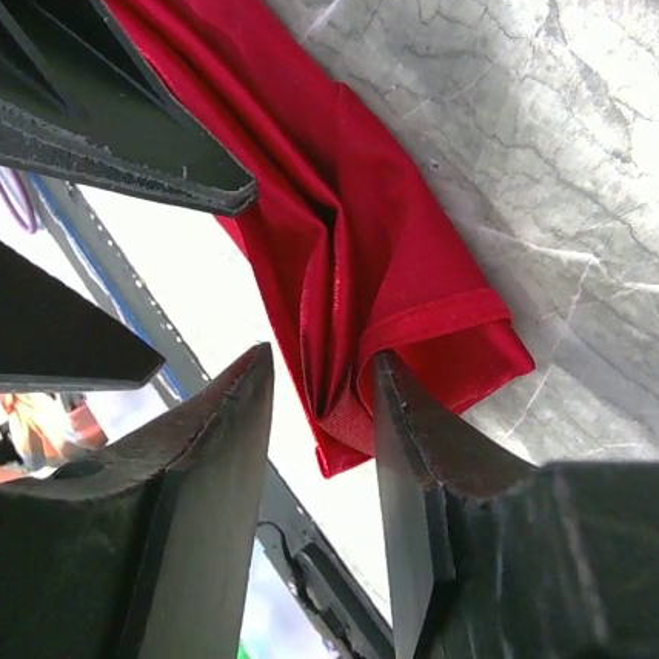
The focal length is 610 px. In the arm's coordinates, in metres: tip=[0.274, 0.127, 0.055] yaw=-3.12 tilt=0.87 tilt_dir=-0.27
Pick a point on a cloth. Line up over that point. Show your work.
Cloth: pixel (365, 273)
Where the gripper would land: (342, 347)
Gap right in the image ≈ -0.008 m (as if seen from straight overhead; perspective puts the point's pixel right of the landing spot)
Gap up in the image ≈ 0.012 m
Image right, in the arm's axes = (cos(yaw), sin(yaw)) = (cos(-3.12), sin(-3.12)) = (-1.000, -0.022)
Image up, in the arm's axes = (-sin(yaw), cos(yaw)) = (0.022, -1.000)
Move = gap right · image right + gap up · image up = -0.008 · (-1.000, -0.022) + 0.012 · (0.022, -1.000) = (0.008, -0.012) m
Target = tip + move = (0.274, 0.127) + (0.008, -0.012) = (0.282, 0.115) m
Length of the move = √(0.008² + (-0.012)²) = 0.014 m
Already lined up (within 0.02 m)? 0.014 < 0.02, so yes
